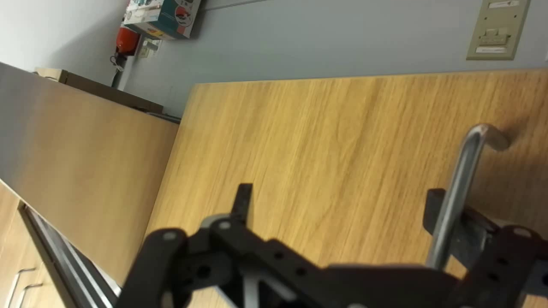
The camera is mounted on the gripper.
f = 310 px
- dist the spot at pixel (x=126, y=18) to the wood-grain cabinet door at (x=334, y=137) (cm): 126.1
- further back: the wood-grain cabinet door at (x=334, y=137) or the spot at pixel (x=38, y=63): spot at pixel (x=38, y=63)
- camera range to the spot at pixel (x=263, y=198) (cm): 34.9
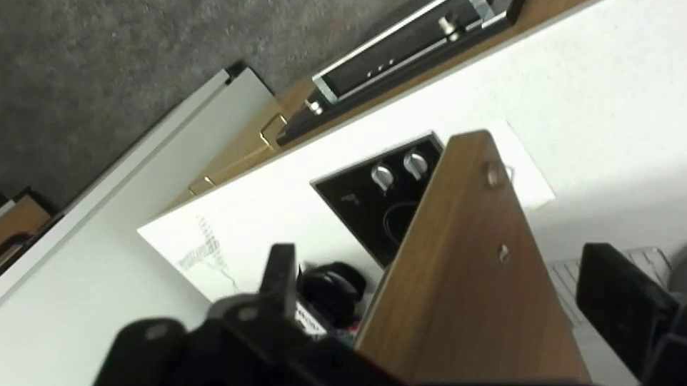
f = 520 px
- dist the spot at pixel (x=16, y=76) to the black cooktop at (x=365, y=200) (cm): 264.0
- further back: the spot at pixel (x=6, y=183) or the spot at pixel (x=525, y=96): spot at pixel (x=6, y=183)
- camera range to the black cooktop at (x=365, y=200) (cm): 102.5
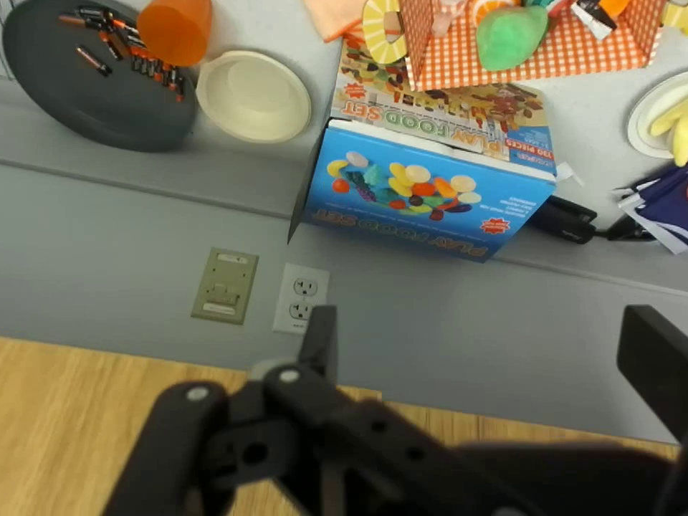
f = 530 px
- dist the dark pan at (x=97, y=79) to the blue play-food box at (x=428, y=193) (cm): 49.7
- further back: the dark pan at (x=97, y=79) or the blue play-food box at (x=428, y=193): dark pan
- camera range to the spot at pixel (x=279, y=249) (cm): 81.1
